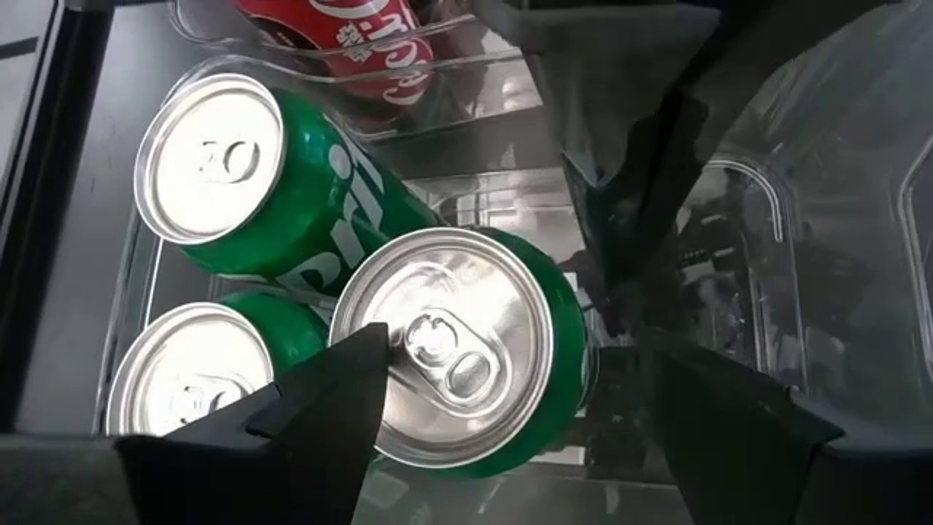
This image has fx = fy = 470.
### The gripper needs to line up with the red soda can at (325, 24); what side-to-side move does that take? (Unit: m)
0.072 left

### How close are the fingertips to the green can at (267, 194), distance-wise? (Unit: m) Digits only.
0.081

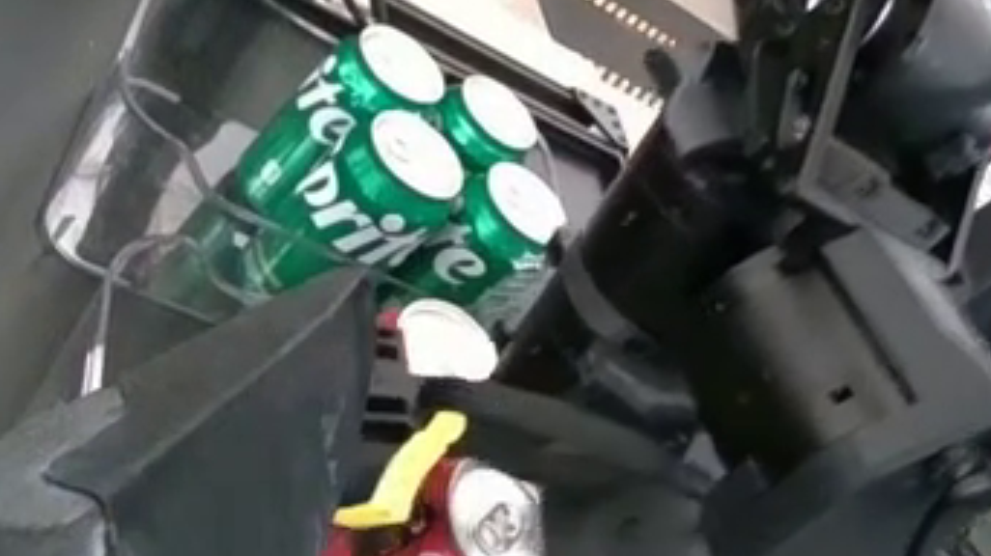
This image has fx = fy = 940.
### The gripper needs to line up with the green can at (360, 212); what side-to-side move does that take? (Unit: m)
0.124 left

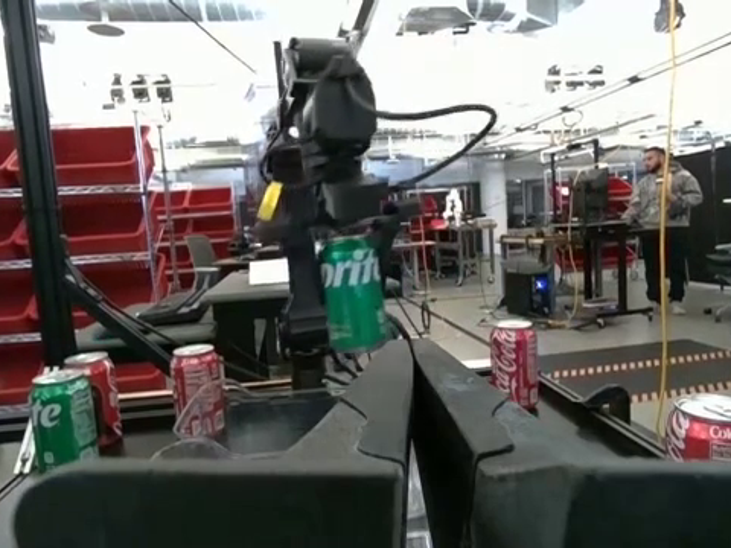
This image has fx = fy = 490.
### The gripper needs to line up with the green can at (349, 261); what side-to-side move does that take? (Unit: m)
0.021 left

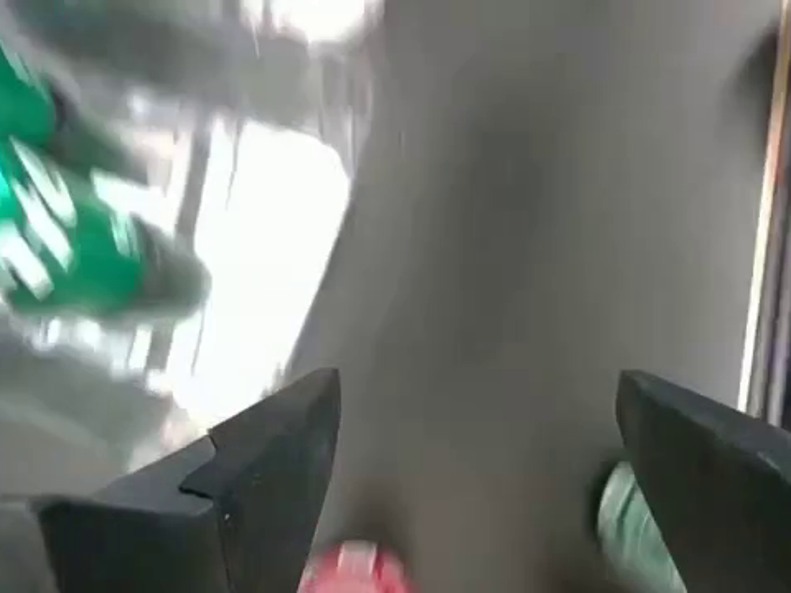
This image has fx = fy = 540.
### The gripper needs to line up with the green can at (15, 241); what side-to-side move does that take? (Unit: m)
0.147 left

